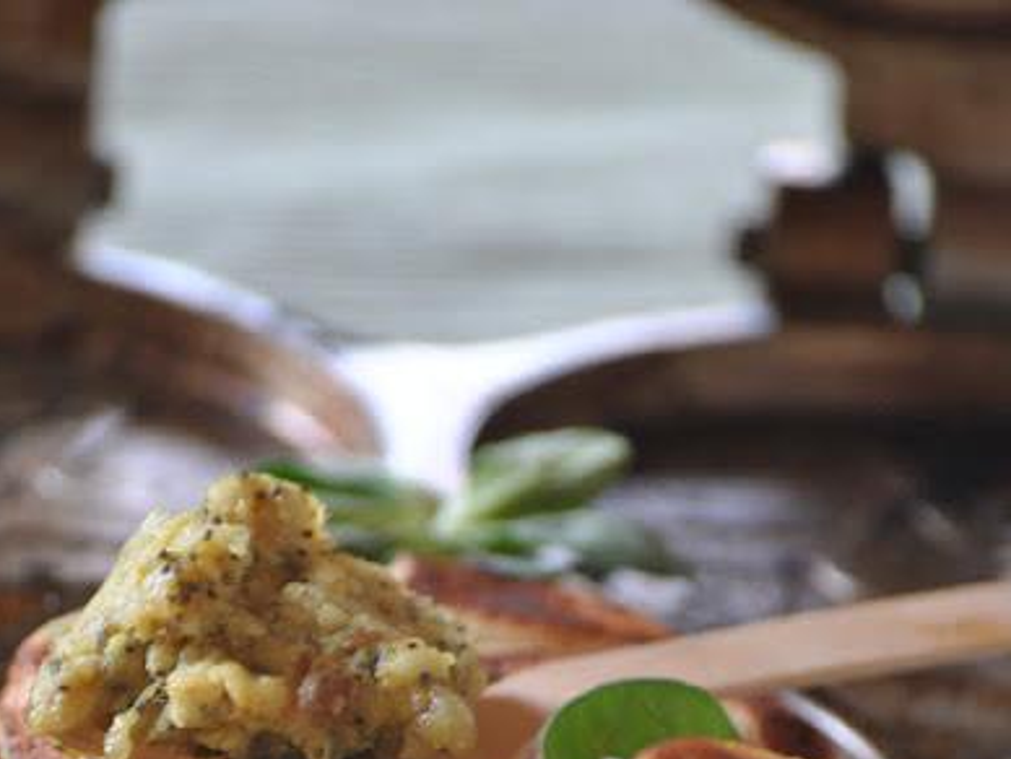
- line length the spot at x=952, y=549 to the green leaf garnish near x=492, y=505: 5 in
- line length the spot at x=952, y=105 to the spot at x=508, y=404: 5 in
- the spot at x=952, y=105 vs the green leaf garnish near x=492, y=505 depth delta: 6 in
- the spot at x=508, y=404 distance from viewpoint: 29 in
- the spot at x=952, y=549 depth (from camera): 28 in
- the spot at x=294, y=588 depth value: 20 in
